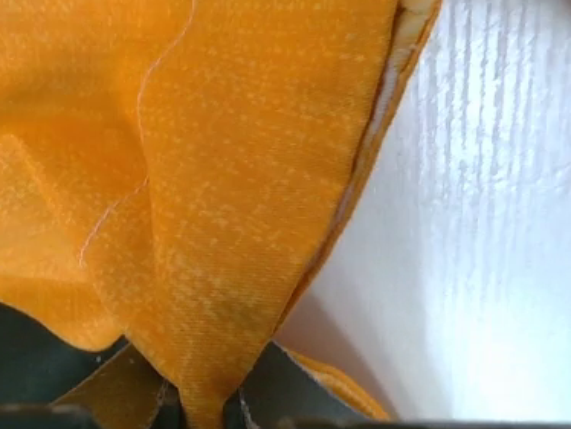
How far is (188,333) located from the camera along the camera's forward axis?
0.320 feet

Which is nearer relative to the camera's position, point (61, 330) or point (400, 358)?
point (61, 330)

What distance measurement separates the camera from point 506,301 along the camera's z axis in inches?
6.60

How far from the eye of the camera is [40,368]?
0.497 ft

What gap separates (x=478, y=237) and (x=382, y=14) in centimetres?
7.7

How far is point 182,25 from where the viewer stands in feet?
0.390

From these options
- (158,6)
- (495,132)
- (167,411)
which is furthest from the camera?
(495,132)

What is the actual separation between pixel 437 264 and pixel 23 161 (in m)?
0.107

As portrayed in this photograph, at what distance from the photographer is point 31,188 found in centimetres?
13.3

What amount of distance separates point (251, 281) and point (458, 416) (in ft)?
0.396

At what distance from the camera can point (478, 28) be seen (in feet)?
0.428

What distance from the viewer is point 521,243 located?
158mm

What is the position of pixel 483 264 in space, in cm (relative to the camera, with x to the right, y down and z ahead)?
(5.1, 1.3, 16.2)

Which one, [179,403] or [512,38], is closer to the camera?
[179,403]

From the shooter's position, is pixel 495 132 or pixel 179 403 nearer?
pixel 179 403

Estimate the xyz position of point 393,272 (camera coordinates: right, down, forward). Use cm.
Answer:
(2.9, 1.6, 16.5)

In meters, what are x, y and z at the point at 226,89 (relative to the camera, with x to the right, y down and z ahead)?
(-0.011, -0.023, 0.107)

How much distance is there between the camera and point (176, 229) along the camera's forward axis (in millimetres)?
104

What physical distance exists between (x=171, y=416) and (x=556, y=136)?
11.2 cm

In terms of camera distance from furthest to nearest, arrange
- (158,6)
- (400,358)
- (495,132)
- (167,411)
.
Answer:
(400,358), (495,132), (158,6), (167,411)

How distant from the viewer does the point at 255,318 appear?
0.326 feet

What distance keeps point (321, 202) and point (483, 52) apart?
57 mm
